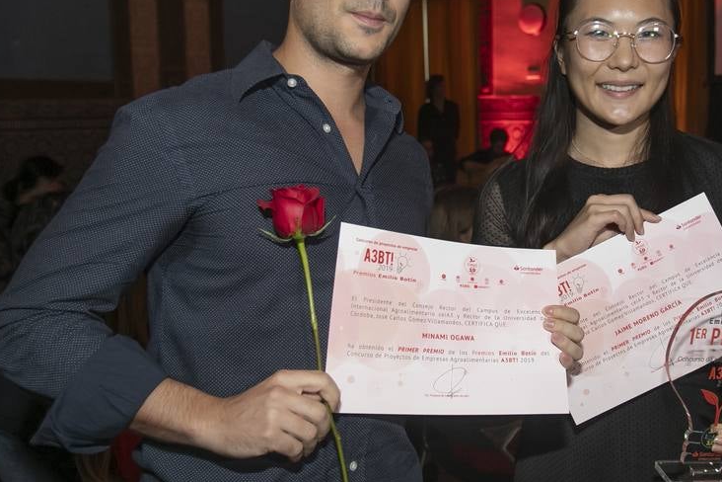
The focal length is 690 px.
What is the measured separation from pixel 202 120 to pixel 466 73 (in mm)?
8344

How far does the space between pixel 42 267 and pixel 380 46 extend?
56 cm

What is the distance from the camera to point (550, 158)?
1.30 m

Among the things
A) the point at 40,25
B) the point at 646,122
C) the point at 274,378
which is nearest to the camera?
the point at 274,378

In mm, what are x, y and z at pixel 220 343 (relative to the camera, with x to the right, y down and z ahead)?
(-195, 143, 1042)

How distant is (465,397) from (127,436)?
1209mm

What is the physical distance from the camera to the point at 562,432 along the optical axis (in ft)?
4.09

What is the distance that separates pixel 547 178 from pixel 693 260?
341 millimetres

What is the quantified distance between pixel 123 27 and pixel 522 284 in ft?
23.1

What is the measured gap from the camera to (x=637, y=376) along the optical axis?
42.1 inches

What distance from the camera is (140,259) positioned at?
3.26ft

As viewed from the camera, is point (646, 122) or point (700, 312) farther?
point (646, 122)

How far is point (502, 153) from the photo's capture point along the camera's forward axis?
614cm

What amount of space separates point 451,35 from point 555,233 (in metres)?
8.13

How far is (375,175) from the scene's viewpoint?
1142 millimetres

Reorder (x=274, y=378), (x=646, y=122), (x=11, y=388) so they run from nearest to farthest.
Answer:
1. (x=274, y=378)
2. (x=646, y=122)
3. (x=11, y=388)

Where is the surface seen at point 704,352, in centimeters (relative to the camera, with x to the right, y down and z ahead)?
(53, 17, 101)

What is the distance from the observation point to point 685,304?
103 centimetres

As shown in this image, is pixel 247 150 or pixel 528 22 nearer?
pixel 247 150

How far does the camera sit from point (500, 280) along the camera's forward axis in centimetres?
99

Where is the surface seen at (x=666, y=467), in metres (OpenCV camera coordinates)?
(0.46, 0.34, 1.01)

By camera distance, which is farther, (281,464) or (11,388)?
(11,388)

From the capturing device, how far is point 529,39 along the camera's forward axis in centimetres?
777
